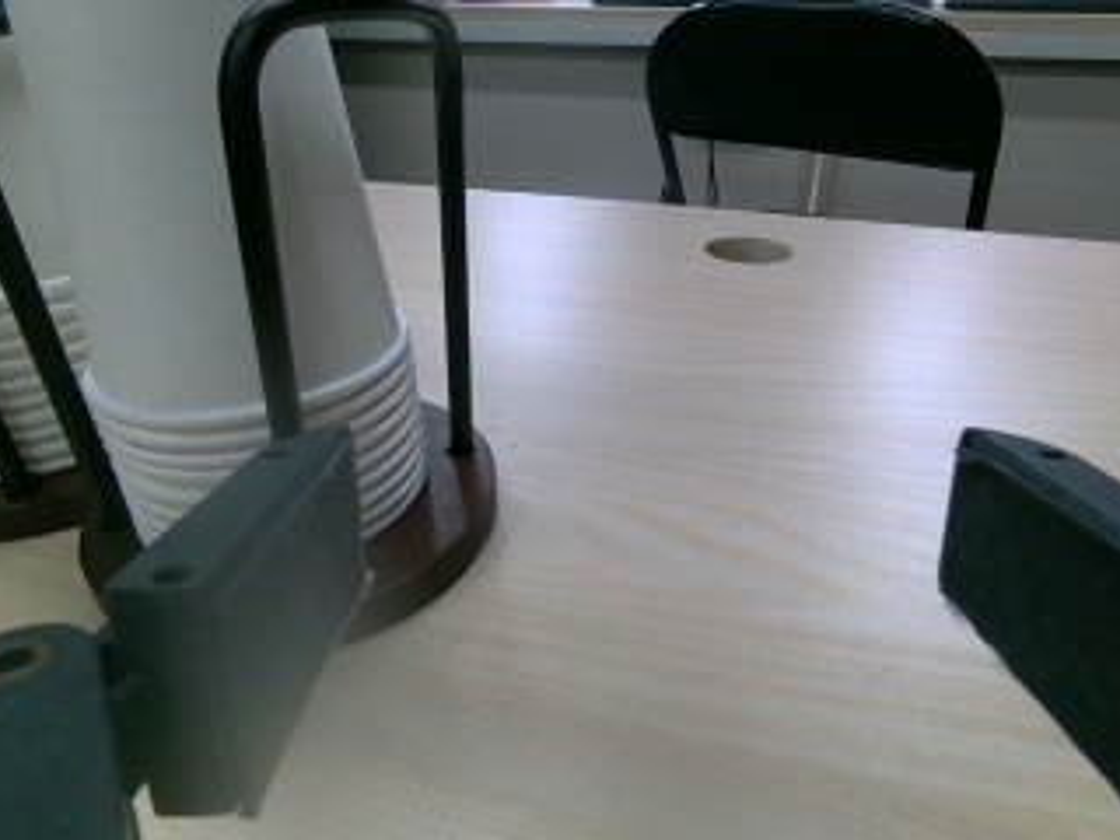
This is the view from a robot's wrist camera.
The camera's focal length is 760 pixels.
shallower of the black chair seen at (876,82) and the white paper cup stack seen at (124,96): white paper cup stack
